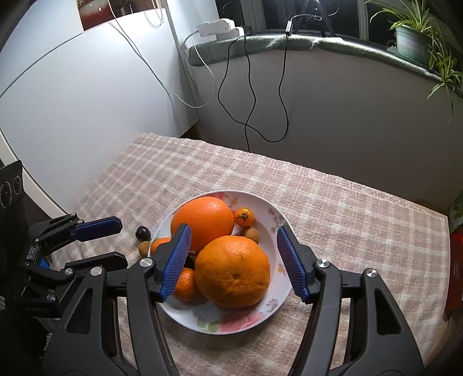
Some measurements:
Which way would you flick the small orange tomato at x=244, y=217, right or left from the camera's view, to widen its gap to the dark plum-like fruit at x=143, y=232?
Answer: right
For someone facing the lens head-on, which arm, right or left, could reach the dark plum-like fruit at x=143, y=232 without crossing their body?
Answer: right
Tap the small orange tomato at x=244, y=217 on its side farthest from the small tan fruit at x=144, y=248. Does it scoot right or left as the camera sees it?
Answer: left
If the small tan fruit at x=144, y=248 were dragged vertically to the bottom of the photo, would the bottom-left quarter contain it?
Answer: yes
